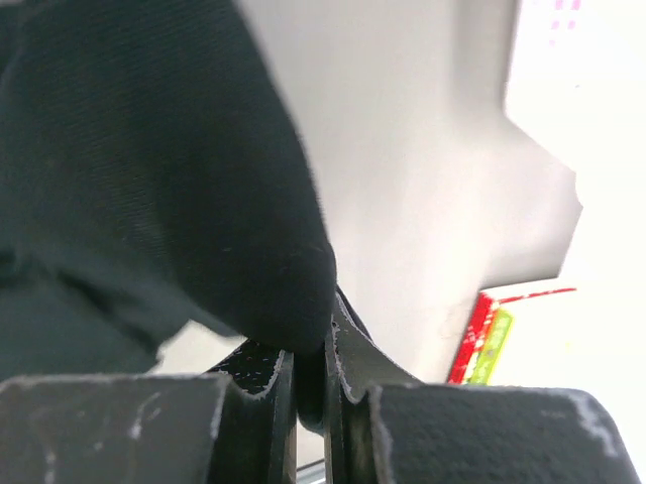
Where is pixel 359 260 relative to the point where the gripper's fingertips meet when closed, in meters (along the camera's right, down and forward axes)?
(0.034, -0.008, 0.178)

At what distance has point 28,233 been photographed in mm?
176

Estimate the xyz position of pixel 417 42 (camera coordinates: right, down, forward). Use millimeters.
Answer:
(63, -134, 260)

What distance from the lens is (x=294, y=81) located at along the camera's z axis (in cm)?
23.9

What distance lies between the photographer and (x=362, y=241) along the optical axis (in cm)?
31.9

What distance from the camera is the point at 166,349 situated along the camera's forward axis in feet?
0.942

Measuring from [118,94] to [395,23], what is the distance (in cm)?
20.2

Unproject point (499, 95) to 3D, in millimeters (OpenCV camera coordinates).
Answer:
(139, -118, 309)

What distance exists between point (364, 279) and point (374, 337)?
0.239ft

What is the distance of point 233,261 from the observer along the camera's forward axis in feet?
0.371

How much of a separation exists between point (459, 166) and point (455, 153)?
0.044 ft

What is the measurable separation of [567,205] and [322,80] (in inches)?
12.32

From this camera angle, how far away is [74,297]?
0.211 m

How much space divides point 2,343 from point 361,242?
0.243 meters

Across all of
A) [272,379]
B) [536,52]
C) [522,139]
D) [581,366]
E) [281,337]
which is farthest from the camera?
[581,366]

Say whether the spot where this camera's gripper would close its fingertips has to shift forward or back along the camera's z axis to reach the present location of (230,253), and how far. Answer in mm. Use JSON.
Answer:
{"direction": "back", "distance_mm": 36}

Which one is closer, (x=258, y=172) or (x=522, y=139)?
(x=258, y=172)

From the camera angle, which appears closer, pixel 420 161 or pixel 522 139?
pixel 420 161

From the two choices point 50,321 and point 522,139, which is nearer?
point 50,321

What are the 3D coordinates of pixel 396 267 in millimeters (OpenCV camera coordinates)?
(64, 20, 348)

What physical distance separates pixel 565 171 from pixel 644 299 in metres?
0.192

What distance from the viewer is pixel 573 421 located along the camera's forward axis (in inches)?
1.27

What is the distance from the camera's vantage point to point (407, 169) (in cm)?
30.5

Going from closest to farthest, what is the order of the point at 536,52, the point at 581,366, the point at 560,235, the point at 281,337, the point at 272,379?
the point at 272,379, the point at 281,337, the point at 536,52, the point at 560,235, the point at 581,366

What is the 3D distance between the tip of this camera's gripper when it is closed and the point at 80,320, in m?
0.154

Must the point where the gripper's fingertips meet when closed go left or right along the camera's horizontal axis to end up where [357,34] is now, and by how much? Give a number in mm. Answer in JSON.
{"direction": "right", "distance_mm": 25}

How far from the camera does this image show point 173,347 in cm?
28.9
